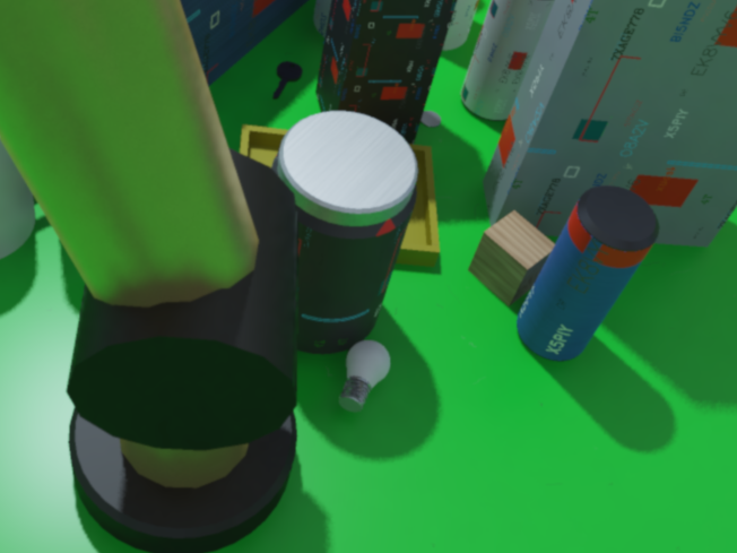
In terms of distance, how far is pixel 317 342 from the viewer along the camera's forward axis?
0.624 metres

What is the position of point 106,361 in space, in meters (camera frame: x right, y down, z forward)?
(-0.109, 0.035, 0.394)

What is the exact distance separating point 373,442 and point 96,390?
238 millimetres

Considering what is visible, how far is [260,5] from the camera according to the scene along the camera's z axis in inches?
31.04

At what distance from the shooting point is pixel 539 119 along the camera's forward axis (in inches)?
25.47

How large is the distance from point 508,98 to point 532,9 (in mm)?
91

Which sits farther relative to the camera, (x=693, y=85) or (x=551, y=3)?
(x=551, y=3)

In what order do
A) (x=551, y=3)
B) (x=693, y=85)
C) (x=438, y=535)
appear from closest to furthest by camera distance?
1. (x=438, y=535)
2. (x=693, y=85)
3. (x=551, y=3)

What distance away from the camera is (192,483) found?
52.8cm

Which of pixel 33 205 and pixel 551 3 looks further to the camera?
pixel 551 3

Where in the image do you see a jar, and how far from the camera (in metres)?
(345, 222), 0.534 metres

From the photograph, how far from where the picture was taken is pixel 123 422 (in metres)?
0.436

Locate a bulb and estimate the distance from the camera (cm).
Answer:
[363,373], 61.1 cm

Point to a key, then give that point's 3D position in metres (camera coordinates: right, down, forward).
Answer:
(286, 76), at (-0.069, -0.169, 0.801)

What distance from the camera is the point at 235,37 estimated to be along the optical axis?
2.554ft

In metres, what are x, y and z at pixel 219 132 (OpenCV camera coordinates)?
(-0.058, -0.056, 0.371)

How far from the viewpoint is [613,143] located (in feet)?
2.191

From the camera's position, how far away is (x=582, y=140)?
66.4 centimetres

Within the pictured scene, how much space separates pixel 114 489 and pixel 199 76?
0.272 m

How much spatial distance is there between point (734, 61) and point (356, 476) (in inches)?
14.21
